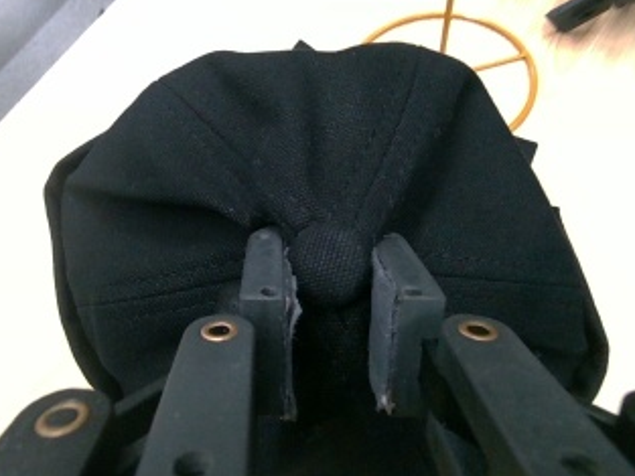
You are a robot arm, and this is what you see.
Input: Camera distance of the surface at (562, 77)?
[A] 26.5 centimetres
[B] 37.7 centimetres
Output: [B]
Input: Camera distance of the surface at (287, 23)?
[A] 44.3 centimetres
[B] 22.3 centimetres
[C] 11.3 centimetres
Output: [A]
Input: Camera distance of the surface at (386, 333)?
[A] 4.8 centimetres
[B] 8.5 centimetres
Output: [B]
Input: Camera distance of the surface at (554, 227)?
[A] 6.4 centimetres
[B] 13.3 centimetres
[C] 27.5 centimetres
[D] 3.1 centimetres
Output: [B]
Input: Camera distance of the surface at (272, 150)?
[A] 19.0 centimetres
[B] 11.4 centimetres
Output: [B]
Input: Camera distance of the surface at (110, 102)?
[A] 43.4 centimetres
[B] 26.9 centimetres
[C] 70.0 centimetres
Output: [A]
